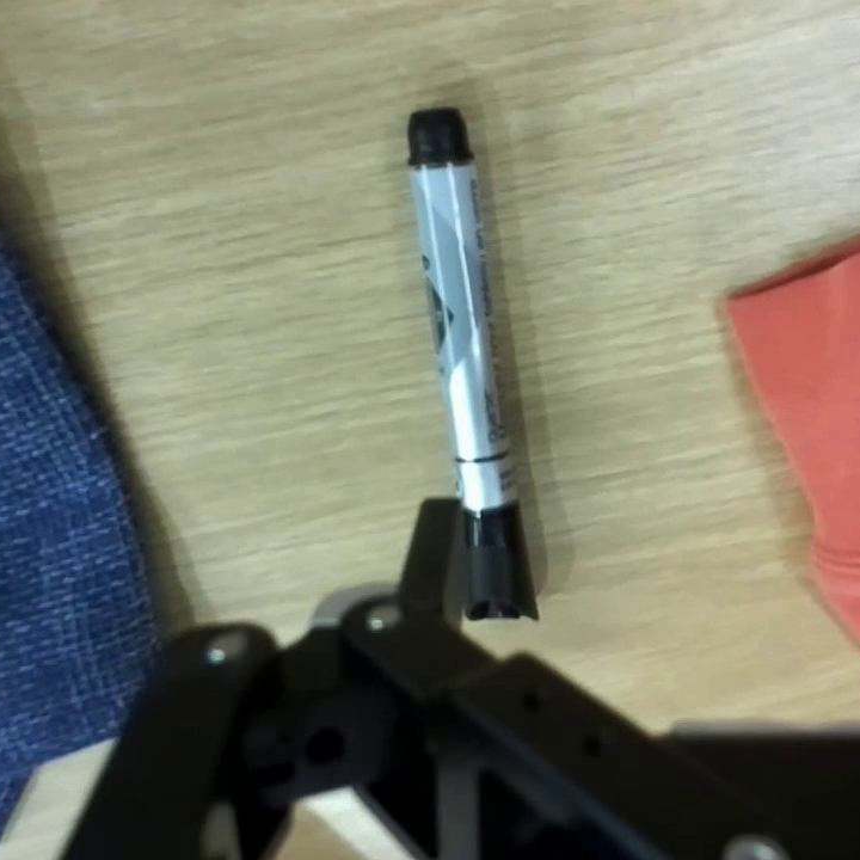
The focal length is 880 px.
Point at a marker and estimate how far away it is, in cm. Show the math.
Position in the image: (490, 553)
Edge pixels: (427, 110), (498, 617)
Size in pixels = √((498 - 427)² + (617 - 110)²) = 512 px
True size ≈ 13.1 cm
Depth = focal length · true size / size in pixels = 880 · 13.1 / 512 = 22.5 cm
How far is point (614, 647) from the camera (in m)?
0.26
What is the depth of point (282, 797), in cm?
11.3
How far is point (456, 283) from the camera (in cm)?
21.2
